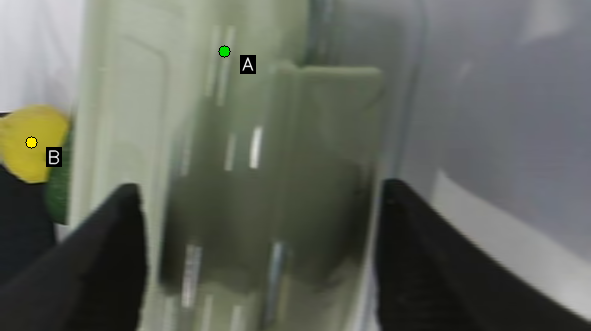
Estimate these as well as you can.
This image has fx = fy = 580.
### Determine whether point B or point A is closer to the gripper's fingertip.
point A

